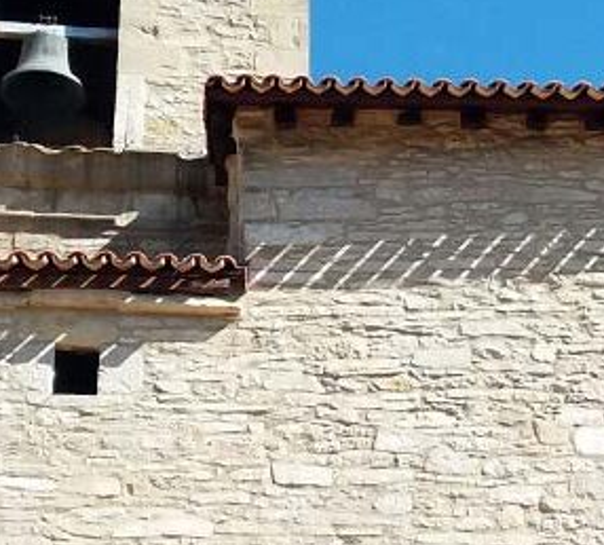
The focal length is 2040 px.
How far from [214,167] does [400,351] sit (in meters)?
1.92

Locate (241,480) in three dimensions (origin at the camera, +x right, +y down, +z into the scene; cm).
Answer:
(-26, 90, 899)

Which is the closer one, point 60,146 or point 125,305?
point 125,305

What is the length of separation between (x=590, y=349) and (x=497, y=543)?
3.54ft

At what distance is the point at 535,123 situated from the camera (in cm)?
990

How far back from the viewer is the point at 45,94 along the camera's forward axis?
1200 centimetres

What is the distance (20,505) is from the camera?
29.1 feet

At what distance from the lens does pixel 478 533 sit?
8.89m

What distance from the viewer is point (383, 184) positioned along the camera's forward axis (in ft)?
32.4

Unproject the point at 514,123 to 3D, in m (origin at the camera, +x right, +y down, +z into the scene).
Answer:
(1.04, -0.73, 9.94)

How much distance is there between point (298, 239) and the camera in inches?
382

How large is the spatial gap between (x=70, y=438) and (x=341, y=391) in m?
1.21

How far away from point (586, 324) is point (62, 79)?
3968mm

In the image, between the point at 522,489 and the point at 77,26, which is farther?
the point at 77,26

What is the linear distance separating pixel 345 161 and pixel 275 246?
590mm

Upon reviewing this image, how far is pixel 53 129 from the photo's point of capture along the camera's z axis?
1224 cm

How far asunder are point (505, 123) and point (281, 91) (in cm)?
111

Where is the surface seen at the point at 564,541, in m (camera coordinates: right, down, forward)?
(1.14, 1.17, 8.89)

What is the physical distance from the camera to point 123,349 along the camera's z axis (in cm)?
931

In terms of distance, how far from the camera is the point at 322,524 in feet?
29.1

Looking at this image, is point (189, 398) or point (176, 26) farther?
point (176, 26)
